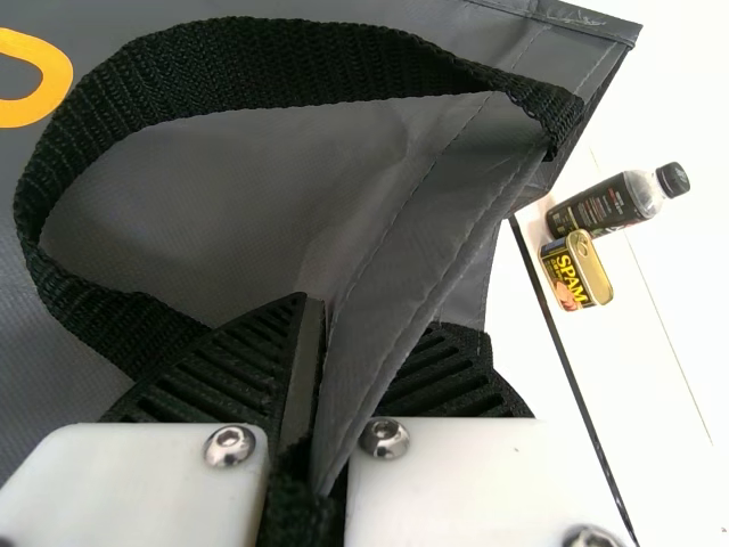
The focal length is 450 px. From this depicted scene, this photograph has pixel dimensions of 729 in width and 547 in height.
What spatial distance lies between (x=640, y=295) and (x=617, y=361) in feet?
0.537

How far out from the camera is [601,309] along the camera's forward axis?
0.639 meters

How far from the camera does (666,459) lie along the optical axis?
0.614m

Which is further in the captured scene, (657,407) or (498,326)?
(657,407)

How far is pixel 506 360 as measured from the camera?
492 millimetres

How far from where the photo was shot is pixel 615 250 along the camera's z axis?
2.363 ft

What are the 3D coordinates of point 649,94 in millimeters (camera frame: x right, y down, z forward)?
(457, -277, 705)

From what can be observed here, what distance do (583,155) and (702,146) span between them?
16.4 cm

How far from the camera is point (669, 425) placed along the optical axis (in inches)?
25.42

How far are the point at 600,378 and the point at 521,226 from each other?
0.229m

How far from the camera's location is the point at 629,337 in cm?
66.0

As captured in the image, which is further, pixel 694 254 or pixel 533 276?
pixel 694 254

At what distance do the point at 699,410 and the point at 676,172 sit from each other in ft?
1.424

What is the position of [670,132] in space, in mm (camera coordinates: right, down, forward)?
(481, -210, 691)

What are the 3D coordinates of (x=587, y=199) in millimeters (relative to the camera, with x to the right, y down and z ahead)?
(290, -87, 576)

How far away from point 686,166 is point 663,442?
41.5cm

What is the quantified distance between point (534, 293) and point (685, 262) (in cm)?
33.5

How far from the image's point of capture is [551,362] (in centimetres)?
53.7

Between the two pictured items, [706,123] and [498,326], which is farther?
[706,123]

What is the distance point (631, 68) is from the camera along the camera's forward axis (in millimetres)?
676

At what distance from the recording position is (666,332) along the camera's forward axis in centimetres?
73.4
